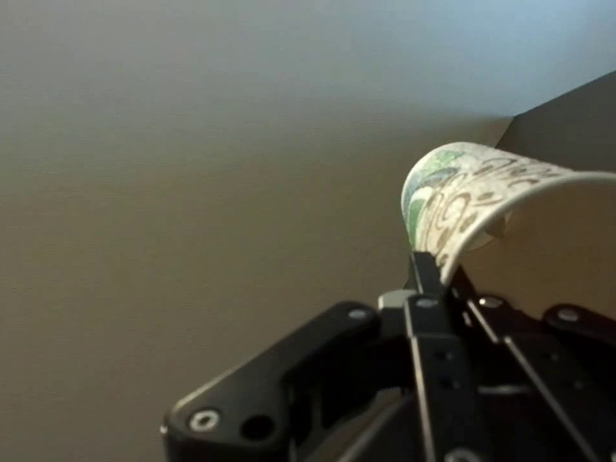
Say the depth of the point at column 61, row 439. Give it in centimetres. 98.5
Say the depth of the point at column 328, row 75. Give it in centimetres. 116.4
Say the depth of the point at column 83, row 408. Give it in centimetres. 99.6
